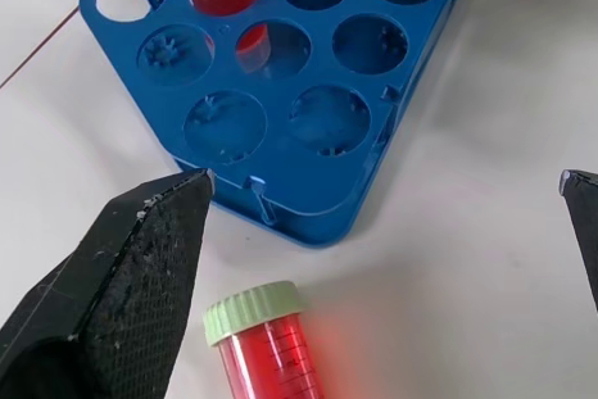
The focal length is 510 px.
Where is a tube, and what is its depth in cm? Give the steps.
Location: (273, 372)
Edges: (231, 389), (315, 366)
Size in pixels = √((315 - 231)² + (389 - 366)²) = 87 px
Actual size ≈ 2.7 cm
Depth = focal length × actual size / size in pixels = 510 × 2.7 / 87 = 15.8 cm
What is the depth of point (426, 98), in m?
0.223
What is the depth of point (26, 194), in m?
0.203
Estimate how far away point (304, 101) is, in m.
0.188
